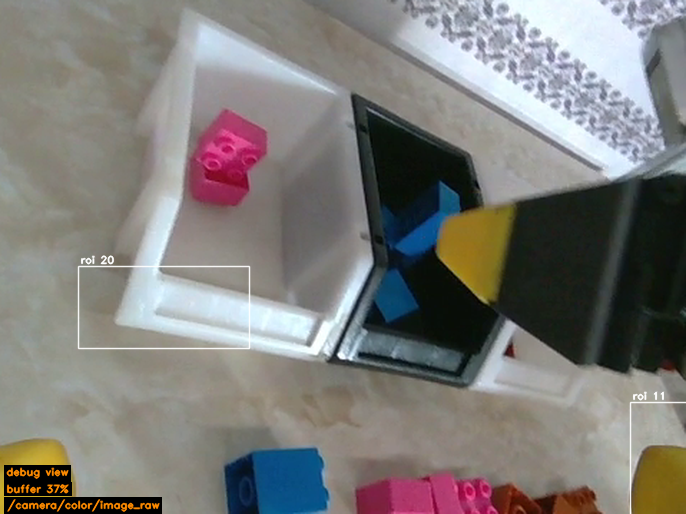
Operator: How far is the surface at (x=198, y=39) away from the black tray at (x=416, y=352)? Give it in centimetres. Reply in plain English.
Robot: Around 23.2 cm.
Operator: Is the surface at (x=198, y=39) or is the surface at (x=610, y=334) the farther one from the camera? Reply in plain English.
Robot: The surface at (x=198, y=39), I'd say.
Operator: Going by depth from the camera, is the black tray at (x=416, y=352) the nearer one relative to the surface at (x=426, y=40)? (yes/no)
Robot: Yes.
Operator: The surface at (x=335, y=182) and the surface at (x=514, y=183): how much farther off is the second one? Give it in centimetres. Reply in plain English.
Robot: Roughly 12.7 cm.
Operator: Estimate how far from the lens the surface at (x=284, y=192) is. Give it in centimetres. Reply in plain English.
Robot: 41.2 cm or so.
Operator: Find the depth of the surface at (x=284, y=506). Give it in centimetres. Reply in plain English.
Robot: Approximately 26.3 cm.
